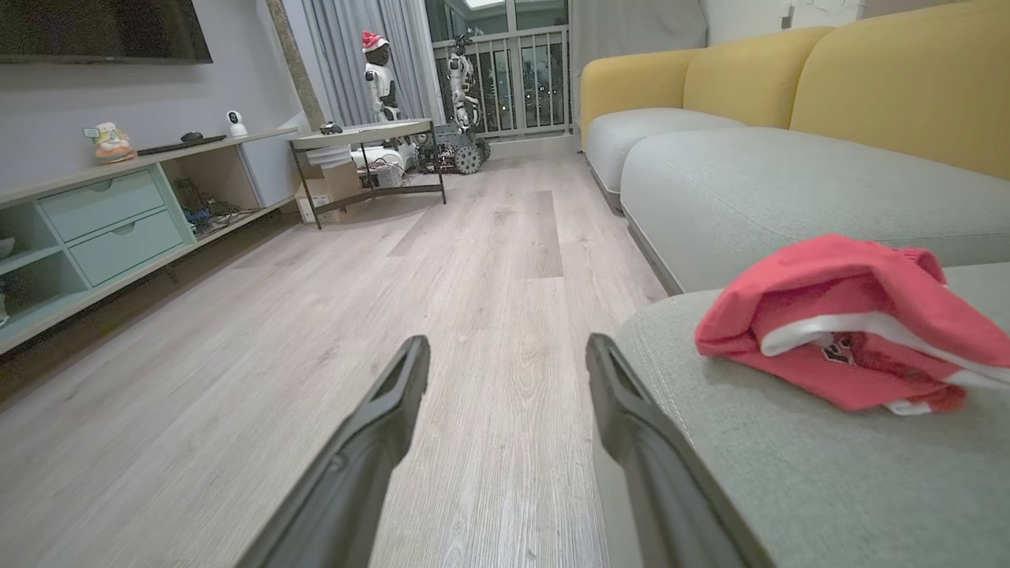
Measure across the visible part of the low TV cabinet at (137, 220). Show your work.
Real size ≈ 38.2 cm
Edges: (108, 165), (162, 267)
Apparent size = sqrt((162 - 108)^2 + (267 - 165)^2) = 115 px
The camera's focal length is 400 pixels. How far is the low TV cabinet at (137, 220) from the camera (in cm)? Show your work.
Depth = focal length * real size / apparent size = 400 * 38.2 / 115 = 132.9 cm
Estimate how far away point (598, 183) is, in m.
2.309
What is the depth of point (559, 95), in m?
3.706
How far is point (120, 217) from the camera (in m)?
1.337
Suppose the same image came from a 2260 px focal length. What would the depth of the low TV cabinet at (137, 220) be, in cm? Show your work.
Depth = focal length * real size / apparent size = 2260 * 38.2 / 115 = 750.7 cm
